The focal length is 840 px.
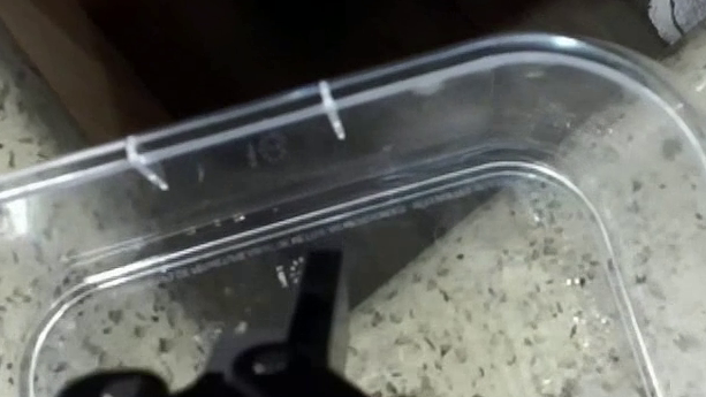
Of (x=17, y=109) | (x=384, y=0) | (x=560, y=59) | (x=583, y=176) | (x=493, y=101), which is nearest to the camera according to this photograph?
(x=560, y=59)

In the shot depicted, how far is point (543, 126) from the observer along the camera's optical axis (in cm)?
22.0

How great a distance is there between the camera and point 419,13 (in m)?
1.118

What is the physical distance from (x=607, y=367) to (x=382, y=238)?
0.220ft

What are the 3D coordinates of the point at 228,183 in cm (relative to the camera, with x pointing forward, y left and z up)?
(20.7, 3.0, 0.4)

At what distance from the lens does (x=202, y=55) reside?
111.7 cm

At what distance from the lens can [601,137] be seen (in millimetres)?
224

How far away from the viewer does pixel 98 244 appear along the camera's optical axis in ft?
0.747

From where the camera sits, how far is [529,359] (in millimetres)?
214

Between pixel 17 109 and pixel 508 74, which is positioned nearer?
pixel 508 74

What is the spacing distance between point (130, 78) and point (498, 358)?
0.772 m

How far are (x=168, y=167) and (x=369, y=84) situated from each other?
0.046 m

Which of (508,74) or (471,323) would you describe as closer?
(508,74)

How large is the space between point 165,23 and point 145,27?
2.6 cm

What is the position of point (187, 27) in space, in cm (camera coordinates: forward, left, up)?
(112.6, 21.4, 22.4)

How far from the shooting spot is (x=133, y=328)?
0.225 m

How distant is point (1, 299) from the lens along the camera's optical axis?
0.758 ft

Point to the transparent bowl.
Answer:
(486, 304)
